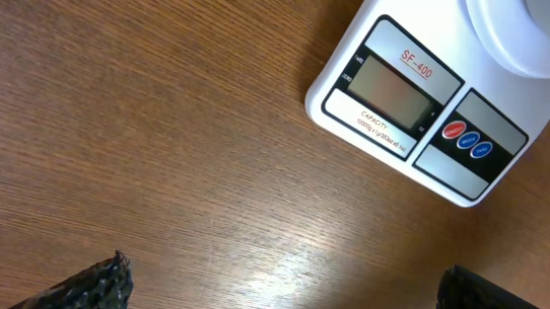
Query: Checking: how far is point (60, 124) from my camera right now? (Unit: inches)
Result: 6.2 in
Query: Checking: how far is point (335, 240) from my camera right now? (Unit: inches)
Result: 8.7 in
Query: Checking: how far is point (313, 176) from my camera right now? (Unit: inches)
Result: 7.9 in
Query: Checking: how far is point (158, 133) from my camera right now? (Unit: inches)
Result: 6.7 in
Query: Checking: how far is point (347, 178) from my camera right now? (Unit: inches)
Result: 8.2 in
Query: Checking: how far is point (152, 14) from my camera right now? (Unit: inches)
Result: 6.0 in
